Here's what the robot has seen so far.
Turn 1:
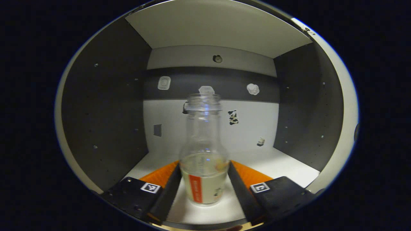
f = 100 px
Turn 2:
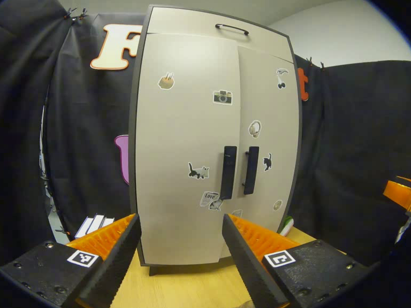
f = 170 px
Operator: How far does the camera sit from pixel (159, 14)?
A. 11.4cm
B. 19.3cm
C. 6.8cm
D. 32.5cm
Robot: D. 32.5cm
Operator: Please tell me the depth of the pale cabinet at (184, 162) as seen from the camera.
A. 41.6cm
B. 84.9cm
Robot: A. 41.6cm
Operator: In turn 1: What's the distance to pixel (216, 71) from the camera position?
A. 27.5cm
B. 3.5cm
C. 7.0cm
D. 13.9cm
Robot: A. 27.5cm
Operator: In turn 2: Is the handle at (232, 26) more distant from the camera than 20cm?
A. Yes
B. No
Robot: A. Yes
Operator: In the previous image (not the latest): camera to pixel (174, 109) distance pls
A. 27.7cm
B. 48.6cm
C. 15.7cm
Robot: A. 27.7cm
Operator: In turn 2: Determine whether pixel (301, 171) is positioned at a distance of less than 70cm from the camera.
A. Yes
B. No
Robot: B. No
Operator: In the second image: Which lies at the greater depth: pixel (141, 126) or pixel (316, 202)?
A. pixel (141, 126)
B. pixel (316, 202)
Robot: B. pixel (316, 202)
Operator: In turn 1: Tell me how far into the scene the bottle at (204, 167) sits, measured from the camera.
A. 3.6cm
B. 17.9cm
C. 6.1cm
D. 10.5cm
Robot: D. 10.5cm
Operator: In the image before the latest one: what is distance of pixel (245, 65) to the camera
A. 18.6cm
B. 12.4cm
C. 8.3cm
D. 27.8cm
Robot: D. 27.8cm
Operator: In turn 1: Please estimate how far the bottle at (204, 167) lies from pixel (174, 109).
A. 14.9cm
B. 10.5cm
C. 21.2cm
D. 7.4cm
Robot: C. 21.2cm
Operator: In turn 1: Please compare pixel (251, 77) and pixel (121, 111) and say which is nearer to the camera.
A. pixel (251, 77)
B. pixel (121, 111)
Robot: B. pixel (121, 111)
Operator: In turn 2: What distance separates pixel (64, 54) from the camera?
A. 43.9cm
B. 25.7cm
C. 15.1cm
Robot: A. 43.9cm
